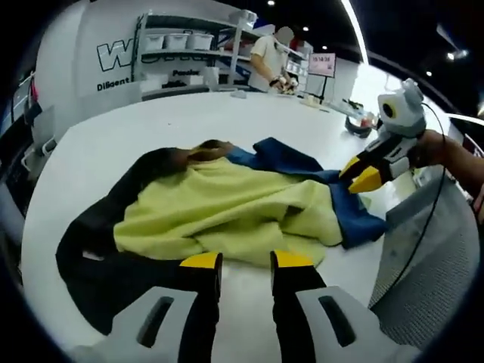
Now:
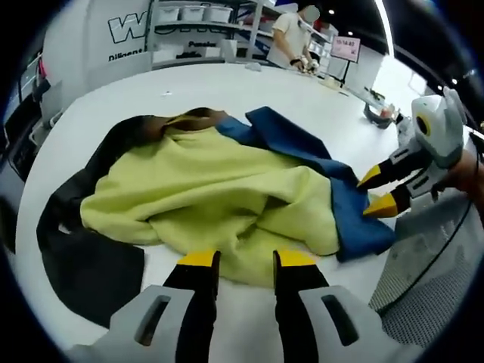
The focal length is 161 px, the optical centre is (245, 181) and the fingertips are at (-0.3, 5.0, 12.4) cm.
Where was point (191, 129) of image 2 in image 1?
[206, 160]
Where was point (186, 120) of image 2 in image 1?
[201, 152]
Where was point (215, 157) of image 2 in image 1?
[235, 181]
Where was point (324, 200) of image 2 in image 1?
[327, 203]
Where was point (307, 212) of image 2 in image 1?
[316, 214]
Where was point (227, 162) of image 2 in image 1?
[247, 184]
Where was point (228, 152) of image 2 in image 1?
[246, 176]
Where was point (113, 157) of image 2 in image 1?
[138, 186]
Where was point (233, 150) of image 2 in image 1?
[249, 174]
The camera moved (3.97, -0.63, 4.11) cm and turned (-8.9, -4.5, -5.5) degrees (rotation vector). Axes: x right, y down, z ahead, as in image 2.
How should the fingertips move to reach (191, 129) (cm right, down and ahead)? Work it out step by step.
Same point in image 1: (206, 160)
Lens distortion: too large to triangulate
Estimated depth ≈ 22.6 cm
Right of the camera ≈ -8.2 cm
Down from the camera ≈ -7.9 cm
From the fingertips = (right, down, depth) − fingertips = (-8.2, -7.9, 22.6) − (-0.3, 5.0, 12.4) = (-7.9, -12.9, 10.2) cm
Is that point where the fingertips would close? no
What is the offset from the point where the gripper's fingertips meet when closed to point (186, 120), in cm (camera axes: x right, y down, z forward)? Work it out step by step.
Same point in image 1: (201, 152)
Lens distortion: too large to triangulate
Estimated depth ≈ 22.0 cm
Right of the camera ≈ -9.0 cm
Down from the camera ≈ -9.3 cm
From the fingertips = (right, down, depth) − fingertips = (-9.0, -9.3, 22.0) − (-0.3, 5.0, 12.4) = (-8.7, -14.3, 9.6) cm
Is that point where the fingertips would close? no
